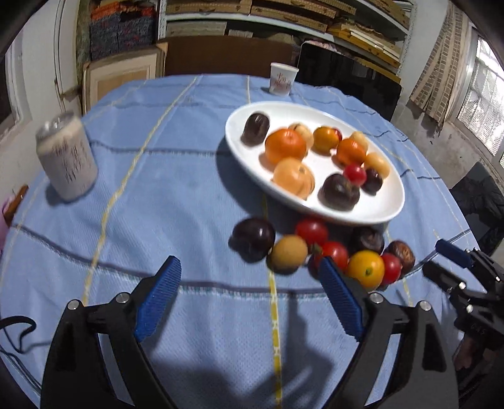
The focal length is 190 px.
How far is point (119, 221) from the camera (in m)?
0.153
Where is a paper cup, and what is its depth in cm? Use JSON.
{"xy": [282, 77], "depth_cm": 39.4}
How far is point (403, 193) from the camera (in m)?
0.195
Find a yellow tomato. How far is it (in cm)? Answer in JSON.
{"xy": [366, 267], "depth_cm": 12.5}
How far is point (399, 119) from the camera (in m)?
1.236
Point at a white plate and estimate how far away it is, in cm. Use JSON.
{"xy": [380, 208], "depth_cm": 20.0}
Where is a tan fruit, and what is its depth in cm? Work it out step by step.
Pixel: (291, 175)
Edges: (276, 165), (314, 188)
Size in pixels = sqrt((314 - 276)^2 + (188 - 165)^2) = 44 px
Actual size ≈ 4.0 cm
Distance from the camera = focal length * actual size / size in pixels = 190 * 4.0 / 44 = 17.3 cm
